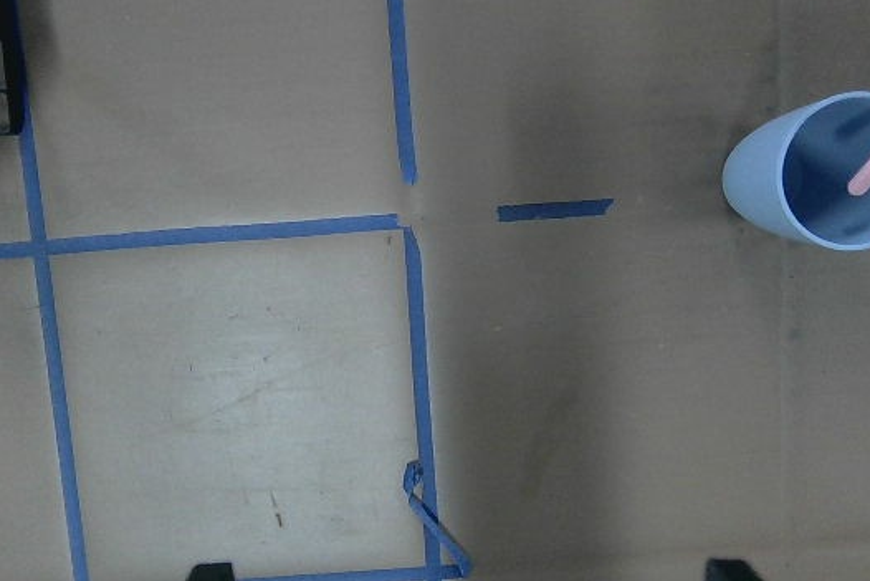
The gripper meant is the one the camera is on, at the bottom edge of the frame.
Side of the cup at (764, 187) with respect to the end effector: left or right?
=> right
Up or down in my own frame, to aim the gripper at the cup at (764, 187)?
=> up
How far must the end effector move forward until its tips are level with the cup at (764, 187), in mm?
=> 250
